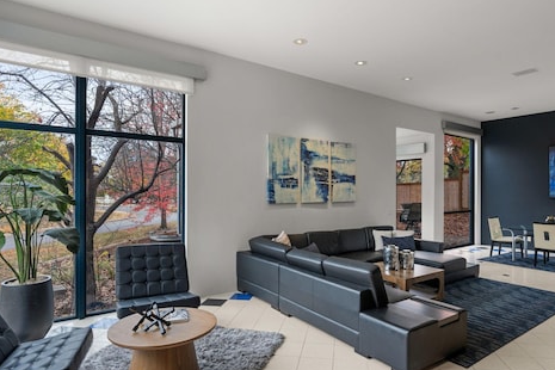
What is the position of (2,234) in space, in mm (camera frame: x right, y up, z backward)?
(-2409, -435, -3257)

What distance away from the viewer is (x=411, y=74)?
5400mm

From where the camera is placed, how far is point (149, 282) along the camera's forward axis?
3.77 m

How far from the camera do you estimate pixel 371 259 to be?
524 cm

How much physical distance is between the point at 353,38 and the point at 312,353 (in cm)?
353

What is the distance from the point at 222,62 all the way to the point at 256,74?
0.55 m

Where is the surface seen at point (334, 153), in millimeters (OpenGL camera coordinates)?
(1017, 555, -6067)

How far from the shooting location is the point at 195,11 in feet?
12.1

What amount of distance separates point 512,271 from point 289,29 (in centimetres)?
566

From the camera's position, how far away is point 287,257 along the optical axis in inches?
161

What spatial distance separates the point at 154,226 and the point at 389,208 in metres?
4.50

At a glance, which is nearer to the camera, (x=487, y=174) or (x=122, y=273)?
(x=122, y=273)

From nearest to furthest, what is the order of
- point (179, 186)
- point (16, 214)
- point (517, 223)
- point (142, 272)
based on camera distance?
1. point (16, 214)
2. point (142, 272)
3. point (179, 186)
4. point (517, 223)

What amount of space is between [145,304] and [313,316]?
1630 mm

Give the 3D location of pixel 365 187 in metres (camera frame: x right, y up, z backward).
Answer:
(1.69, -0.06, -6.55)

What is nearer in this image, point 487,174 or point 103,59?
point 103,59

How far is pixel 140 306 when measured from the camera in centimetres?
332

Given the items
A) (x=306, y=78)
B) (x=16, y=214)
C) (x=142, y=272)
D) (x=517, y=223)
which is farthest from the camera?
(x=517, y=223)

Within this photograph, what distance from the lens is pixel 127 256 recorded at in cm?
381

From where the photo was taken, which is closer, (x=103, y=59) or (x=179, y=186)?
(x=103, y=59)

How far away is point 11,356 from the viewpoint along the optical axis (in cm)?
249

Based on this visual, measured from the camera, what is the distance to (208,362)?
2985 millimetres

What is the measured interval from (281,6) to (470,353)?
12.3 feet
